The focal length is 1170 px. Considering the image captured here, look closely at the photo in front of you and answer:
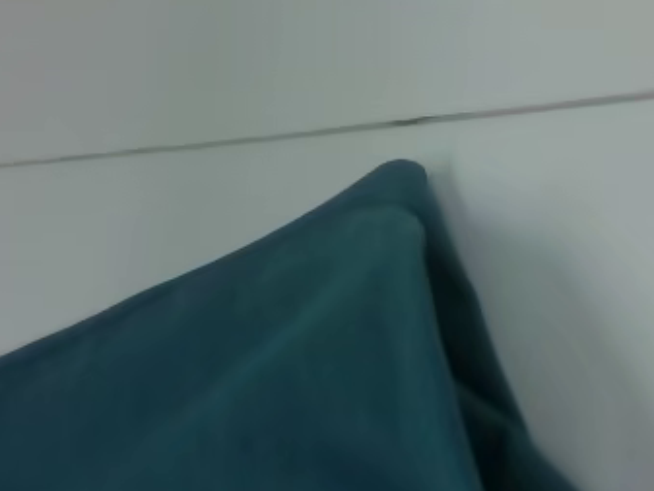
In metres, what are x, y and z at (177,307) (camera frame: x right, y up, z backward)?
(-0.049, -0.020, -0.381)

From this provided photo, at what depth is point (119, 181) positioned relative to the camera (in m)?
0.434

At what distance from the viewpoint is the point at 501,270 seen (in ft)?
1.157

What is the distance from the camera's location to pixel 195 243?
405 mm

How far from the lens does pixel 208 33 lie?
452 mm

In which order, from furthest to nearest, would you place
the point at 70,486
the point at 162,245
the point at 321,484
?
1. the point at 162,245
2. the point at 70,486
3. the point at 321,484

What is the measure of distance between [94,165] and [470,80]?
14.6cm

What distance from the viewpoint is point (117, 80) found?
46.0cm

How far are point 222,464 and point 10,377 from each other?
4.82 inches

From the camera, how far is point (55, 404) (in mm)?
386

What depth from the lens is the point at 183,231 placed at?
409mm

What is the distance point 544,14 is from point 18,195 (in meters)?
0.206

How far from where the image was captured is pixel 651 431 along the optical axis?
1.021 ft

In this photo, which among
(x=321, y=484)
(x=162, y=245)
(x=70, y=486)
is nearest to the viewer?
(x=321, y=484)

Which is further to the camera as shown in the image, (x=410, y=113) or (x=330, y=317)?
(x=410, y=113)

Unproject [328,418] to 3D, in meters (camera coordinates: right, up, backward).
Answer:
(0.001, -0.045, -0.307)

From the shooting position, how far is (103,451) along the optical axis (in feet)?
1.145

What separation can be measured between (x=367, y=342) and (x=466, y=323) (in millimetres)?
43

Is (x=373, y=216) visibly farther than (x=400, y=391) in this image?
Yes

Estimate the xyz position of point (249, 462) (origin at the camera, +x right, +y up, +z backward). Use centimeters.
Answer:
(-2.1, -5.8, -31.0)

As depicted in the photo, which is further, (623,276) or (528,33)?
(528,33)

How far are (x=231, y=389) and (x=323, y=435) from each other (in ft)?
0.123

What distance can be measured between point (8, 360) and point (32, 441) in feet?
0.142
